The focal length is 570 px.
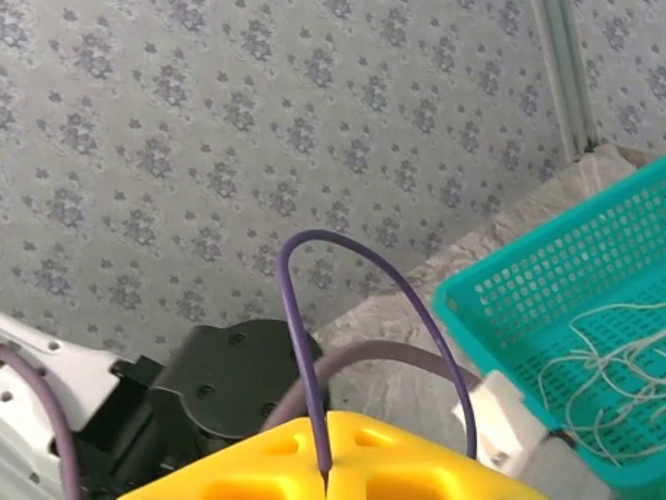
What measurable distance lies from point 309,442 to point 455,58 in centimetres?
77.5

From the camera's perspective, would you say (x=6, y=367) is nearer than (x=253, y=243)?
Yes

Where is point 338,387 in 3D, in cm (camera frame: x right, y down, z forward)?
(0.5, 15.8, 66.2)

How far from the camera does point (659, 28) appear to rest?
0.690m

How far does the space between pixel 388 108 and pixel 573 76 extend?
0.989ft

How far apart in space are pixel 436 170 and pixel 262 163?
266 mm

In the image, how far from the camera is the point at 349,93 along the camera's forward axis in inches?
28.84

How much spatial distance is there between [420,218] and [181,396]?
668 mm

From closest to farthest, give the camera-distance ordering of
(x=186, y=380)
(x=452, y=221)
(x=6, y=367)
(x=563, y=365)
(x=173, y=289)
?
(x=186, y=380) < (x=6, y=367) < (x=563, y=365) < (x=173, y=289) < (x=452, y=221)

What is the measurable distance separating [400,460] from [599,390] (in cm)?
51.1

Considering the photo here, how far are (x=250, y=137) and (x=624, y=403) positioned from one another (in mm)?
489

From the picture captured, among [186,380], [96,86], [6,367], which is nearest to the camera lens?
[186,380]

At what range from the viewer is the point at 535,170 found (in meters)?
0.908

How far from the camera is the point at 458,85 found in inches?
31.29

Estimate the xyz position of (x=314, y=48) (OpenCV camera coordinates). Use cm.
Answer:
(-2.3, -25.0, 69.3)

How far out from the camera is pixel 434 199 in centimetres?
84.6

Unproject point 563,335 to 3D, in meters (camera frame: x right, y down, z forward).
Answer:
(0.234, 0.086, 0.586)

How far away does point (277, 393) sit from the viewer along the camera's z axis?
21.3cm

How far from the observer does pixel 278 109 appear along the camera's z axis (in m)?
0.701

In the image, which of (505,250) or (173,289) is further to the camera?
(173,289)

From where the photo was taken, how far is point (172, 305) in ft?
2.407

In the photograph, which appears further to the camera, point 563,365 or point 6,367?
point 563,365

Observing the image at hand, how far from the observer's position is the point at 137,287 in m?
0.707
